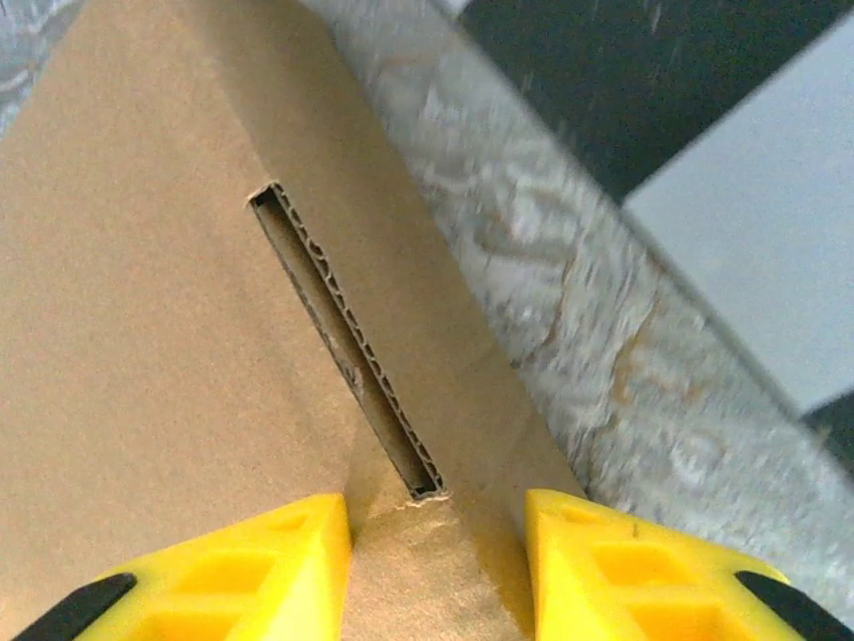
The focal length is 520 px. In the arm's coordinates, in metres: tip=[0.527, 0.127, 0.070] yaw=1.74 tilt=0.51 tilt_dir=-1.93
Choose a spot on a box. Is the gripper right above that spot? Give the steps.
Box: pixel (244, 333)
Going straight down, the gripper lands at: (434, 518)
Gap right in the image: about -0.034 m
Gap up in the image: about 0.032 m
Image right, in the arm's axes = (cos(yaw), sin(yaw)) = (cos(1.74), sin(1.74)) = (-0.168, 0.986)
Image up, in the arm's axes = (-sin(yaw), cos(yaw)) = (-0.986, -0.168)
Move = gap right * image right + gap up * image up = -0.034 * (-0.168, 0.986) + 0.032 * (-0.986, -0.168) = (-0.026, -0.039) m
Target = tip + move = (0.527, 0.127) + (-0.026, -0.039) = (0.501, 0.088) m
Length of the move = sqrt((-0.026)^2 + (-0.039)^2) = 0.047 m
Lined up (within 0.02 m)? 0.047 >= 0.02, so no
